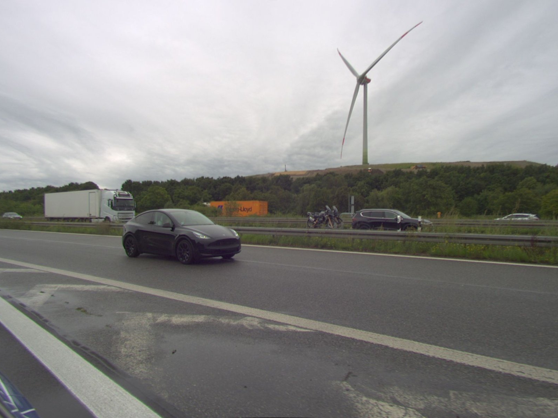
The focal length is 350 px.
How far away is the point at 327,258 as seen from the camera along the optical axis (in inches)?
415

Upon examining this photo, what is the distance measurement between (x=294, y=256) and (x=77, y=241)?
12786 mm

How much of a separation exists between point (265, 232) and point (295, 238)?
1.71 metres

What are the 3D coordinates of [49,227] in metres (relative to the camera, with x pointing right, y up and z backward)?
(-19.11, -1.49, -28.77)

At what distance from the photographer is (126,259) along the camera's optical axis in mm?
10948

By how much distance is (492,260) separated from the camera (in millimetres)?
10118

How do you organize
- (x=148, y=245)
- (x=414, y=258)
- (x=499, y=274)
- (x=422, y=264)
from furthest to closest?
(x=148, y=245) → (x=414, y=258) → (x=422, y=264) → (x=499, y=274)

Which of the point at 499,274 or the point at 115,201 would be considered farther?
the point at 115,201

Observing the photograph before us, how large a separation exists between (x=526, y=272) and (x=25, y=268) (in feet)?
40.4

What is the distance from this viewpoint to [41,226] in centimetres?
2970

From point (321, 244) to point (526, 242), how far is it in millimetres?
6761

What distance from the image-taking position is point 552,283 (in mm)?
6944

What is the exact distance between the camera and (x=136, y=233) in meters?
11.5

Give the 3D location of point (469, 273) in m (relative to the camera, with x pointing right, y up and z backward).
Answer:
(4.42, -1.45, -8.11)

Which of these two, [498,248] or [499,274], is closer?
[499,274]

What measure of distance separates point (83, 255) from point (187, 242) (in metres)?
3.56

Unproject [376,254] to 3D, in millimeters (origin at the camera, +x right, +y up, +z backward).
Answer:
(3249, -1471, -11587)

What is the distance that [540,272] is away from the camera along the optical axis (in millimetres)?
7990

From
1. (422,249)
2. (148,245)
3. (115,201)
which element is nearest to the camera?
(148,245)

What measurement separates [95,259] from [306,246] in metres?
7.65

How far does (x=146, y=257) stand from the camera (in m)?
11.3

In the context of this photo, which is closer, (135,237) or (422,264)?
(422,264)

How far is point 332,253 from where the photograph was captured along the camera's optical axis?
1189cm
